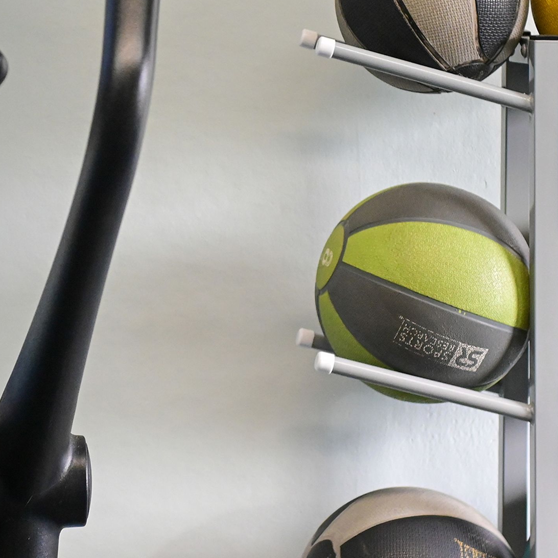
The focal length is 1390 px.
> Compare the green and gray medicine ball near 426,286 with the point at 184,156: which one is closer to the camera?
The green and gray medicine ball near 426,286
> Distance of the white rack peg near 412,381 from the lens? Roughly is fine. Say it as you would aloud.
One hundred forty-eight centimetres
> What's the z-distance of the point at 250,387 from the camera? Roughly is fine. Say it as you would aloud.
One hundred seventy-eight centimetres
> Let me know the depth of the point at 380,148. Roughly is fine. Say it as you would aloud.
One hundred seventy-seven centimetres
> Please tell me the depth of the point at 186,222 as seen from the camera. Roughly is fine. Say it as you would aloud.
One hundred seventy-seven centimetres
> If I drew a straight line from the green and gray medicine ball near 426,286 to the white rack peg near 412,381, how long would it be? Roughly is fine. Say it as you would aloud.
Eleven centimetres
